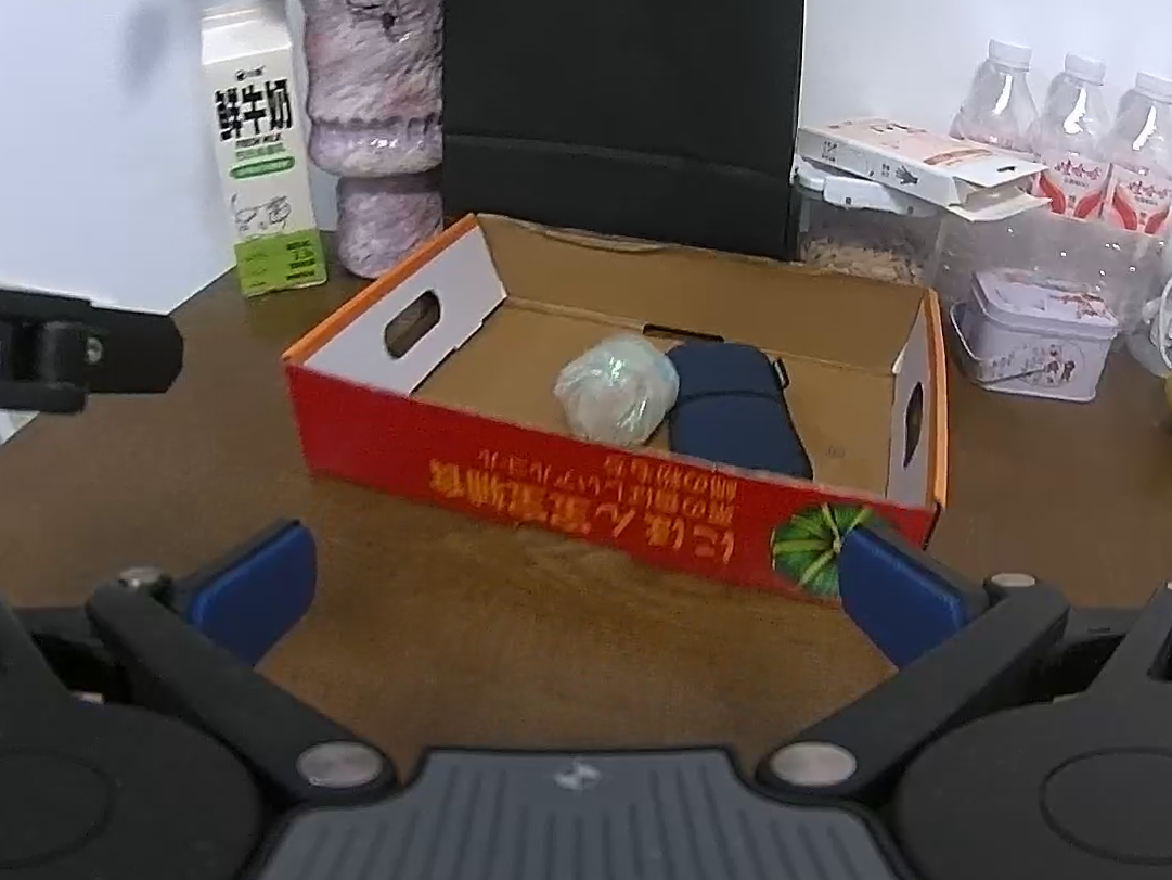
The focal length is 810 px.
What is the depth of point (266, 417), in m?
0.47
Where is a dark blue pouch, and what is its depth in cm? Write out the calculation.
Position in the image: (731, 415)
Endpoints: (671, 411), (787, 409)
Size in pixels = sqrt((787 - 671)^2 + (411 - 409)^2) = 116 px
Actual size ≈ 6.5 cm
Distance from the camera = focal length * actual size / size in pixels = 810 * 6.5 / 116 = 45.4 cm
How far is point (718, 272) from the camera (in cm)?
53.1
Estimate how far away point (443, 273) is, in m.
0.53
